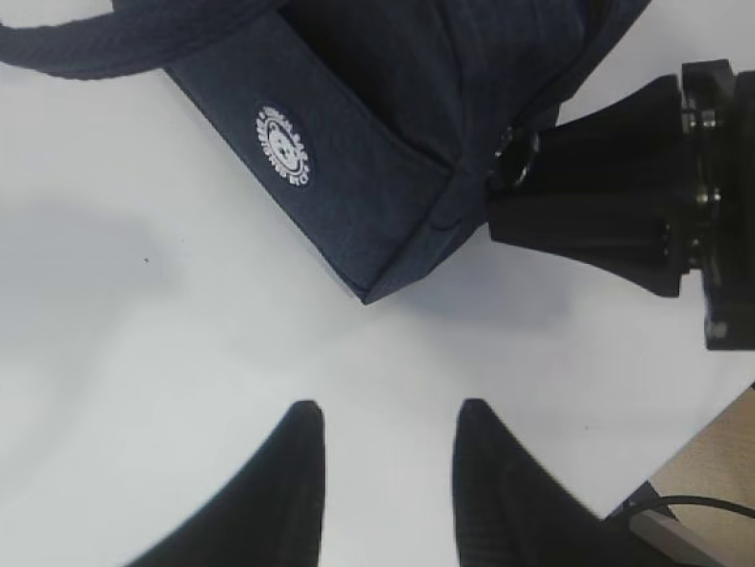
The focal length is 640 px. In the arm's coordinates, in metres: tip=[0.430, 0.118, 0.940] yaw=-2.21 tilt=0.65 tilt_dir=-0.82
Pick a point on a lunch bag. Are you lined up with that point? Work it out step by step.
Lunch bag: pixel (369, 101)
Going straight down, the gripper lands at: (328, 459)
Error right in the image ≈ 0.000 m
Error up in the image ≈ 0.106 m
Image right, in the arm's axes = (cos(yaw), sin(yaw)) = (cos(-2.21), sin(-2.21)) = (-0.597, -0.803)
Image up, in the arm's axes = (-sin(yaw), cos(yaw)) = (0.803, -0.597)
Move = error right * image right + error up * image up = 0.000 * (-0.597, -0.803) + 0.106 * (0.803, -0.597) = (0.085, -0.063) m
Goal = tip + move = (0.430, 0.118) + (0.085, -0.063) = (0.515, 0.055) m
Distance to move = sqrt(0.085^2 + (-0.063)^2) = 0.106 m
Lined up (within 0.02 m)? 0.106 >= 0.02, so no
